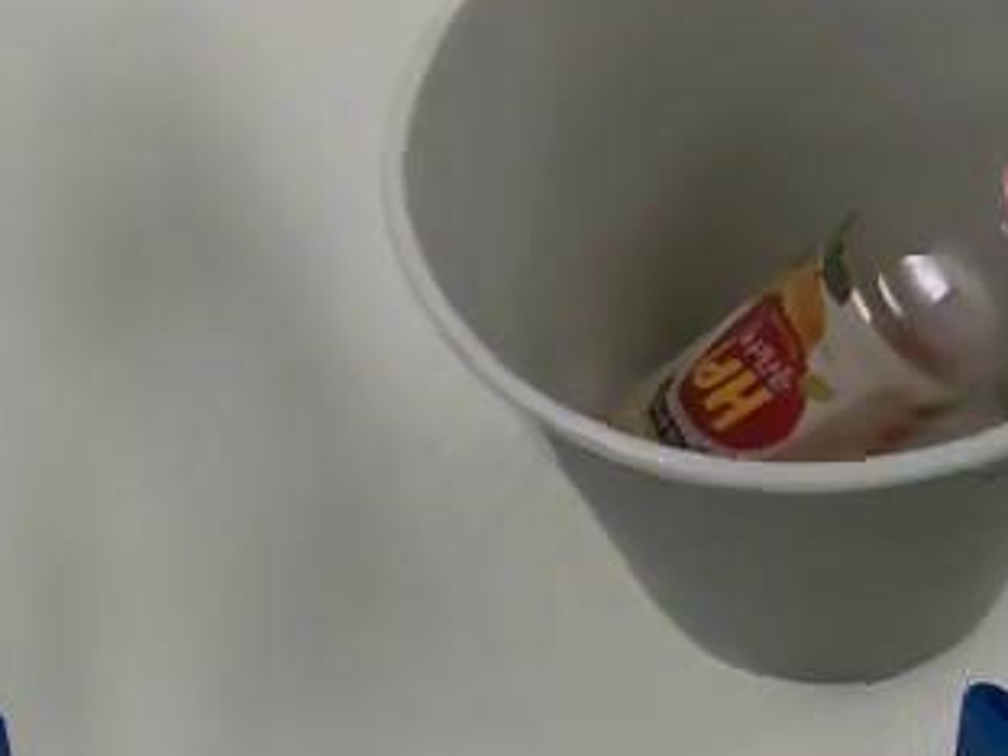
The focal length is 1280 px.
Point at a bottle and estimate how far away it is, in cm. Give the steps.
Location: (890, 327)
Edge pixels: (849, 223), (934, 422)
Size in pixels = √((934 − 849)² + (422 − 223)²) = 216 px
Real size ≈ 7.1 cm
Distance = focal length × real size / size in pixels = 1280 × 7.1 / 216 = 42.1 cm
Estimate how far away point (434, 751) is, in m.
0.487
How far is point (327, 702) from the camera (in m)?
0.507
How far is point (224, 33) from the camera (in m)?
0.727
